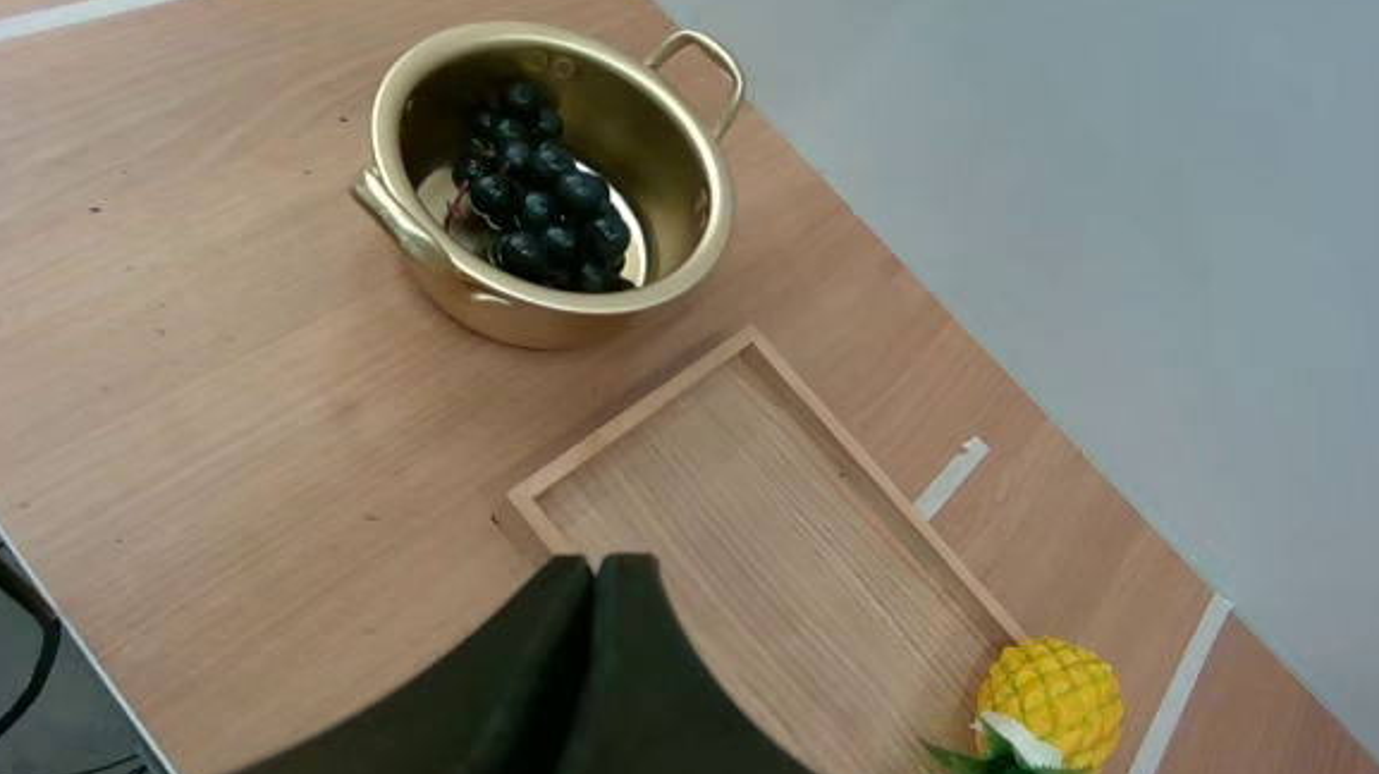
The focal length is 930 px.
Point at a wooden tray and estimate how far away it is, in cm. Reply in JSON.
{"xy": [761, 557], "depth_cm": 42.2}
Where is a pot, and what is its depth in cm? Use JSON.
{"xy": [486, 297], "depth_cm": 37.8}
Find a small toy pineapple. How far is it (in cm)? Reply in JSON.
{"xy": [1024, 736], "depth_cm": 36.6}
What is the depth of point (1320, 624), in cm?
50.3
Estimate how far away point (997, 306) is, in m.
0.546
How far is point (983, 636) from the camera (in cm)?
44.6
